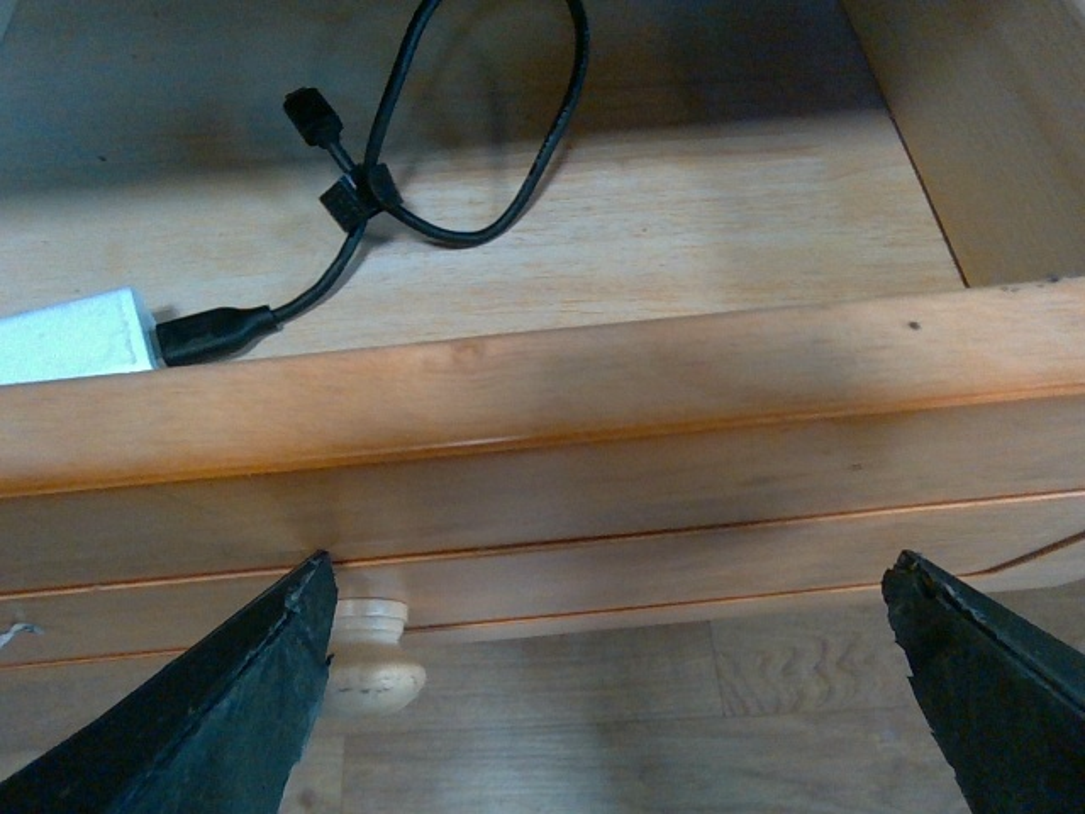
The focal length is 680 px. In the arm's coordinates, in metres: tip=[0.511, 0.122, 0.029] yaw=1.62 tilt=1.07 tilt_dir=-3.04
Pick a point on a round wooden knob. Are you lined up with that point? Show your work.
Round wooden knob: pixel (375, 653)
Going straight down, the gripper lands at: (596, 566)
Gap right in the image: about -0.040 m
Gap up in the image: about -0.008 m
Image right, in the arm's axes = (cos(yaw), sin(yaw)) = (cos(1.62), sin(1.62)) = (-0.049, 0.999)
Image up, in the arm's axes = (-sin(yaw), cos(yaw)) = (-0.999, -0.049)
Move = gap right * image right + gap up * image up = -0.040 * (-0.049, 0.999) + (-0.008) * (-0.999, -0.049) = (0.010, -0.040) m
New position = tip + move = (0.511, 0.122) + (0.010, -0.040) = (0.521, 0.082) m
Distance to move = sqrt(0.010^2 + (-0.040)^2) = 0.041 m
Lined up (within 0.02 m)? 0.041 >= 0.02, so no
